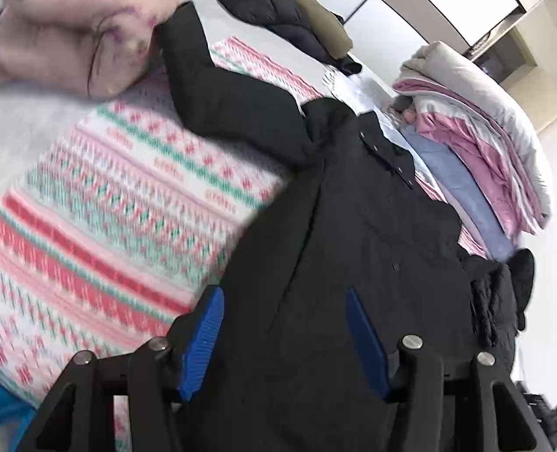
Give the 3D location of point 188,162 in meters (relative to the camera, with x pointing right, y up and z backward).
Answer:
(-0.102, 0.071, -0.285)

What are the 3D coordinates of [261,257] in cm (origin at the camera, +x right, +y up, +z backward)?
(-1.7, -3.1, -26.7)

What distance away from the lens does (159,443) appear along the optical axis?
0.134 feet

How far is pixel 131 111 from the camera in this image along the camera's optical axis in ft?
0.859

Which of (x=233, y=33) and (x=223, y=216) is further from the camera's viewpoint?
(x=233, y=33)

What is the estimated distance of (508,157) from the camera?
0.592 meters

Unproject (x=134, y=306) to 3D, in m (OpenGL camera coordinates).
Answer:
(-0.119, -0.066, -0.192)

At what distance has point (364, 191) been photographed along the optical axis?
0.409 m

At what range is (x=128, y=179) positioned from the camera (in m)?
0.230

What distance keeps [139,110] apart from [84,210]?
14.6 cm

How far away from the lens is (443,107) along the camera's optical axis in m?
0.632

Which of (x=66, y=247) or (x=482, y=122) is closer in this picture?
(x=66, y=247)

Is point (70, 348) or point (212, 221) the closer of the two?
point (70, 348)

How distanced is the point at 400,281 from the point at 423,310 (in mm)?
79

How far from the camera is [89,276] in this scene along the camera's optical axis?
0.580 ft

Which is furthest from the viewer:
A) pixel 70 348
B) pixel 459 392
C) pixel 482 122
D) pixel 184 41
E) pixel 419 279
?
pixel 482 122

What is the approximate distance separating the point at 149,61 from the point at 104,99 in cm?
7.1

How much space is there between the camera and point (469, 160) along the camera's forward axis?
67.5 centimetres

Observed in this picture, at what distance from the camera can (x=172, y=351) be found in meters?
0.074

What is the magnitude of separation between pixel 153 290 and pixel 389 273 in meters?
0.321

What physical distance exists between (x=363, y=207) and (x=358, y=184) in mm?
39

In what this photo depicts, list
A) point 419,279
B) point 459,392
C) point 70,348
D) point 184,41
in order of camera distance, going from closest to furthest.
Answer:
point 459,392, point 70,348, point 184,41, point 419,279
